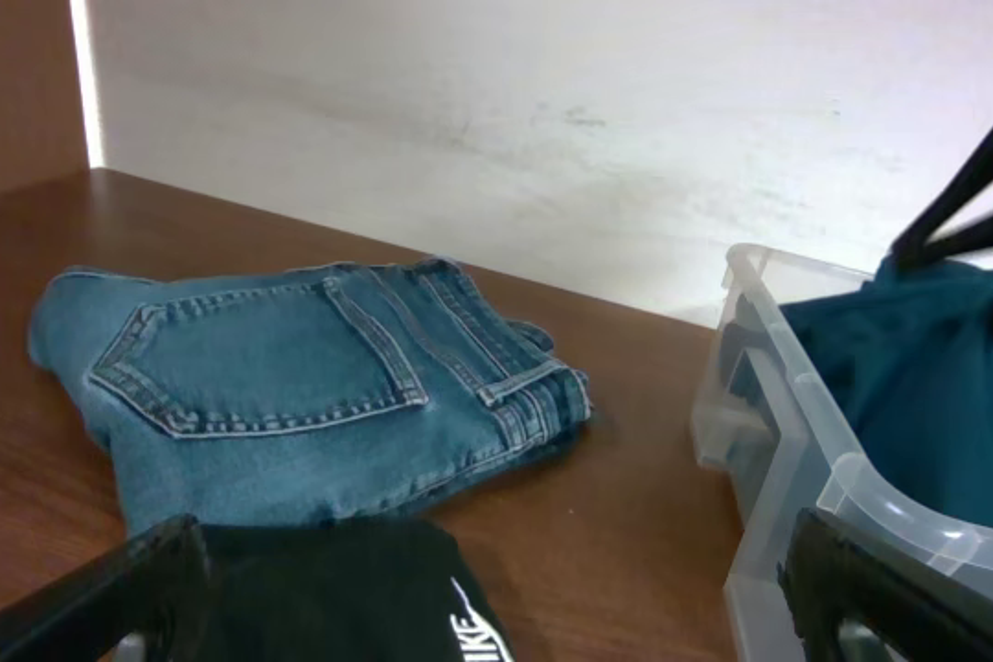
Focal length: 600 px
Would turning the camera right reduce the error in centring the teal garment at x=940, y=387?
yes

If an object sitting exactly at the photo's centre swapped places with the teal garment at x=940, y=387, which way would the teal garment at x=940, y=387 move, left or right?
left

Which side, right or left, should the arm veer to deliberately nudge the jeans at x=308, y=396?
left

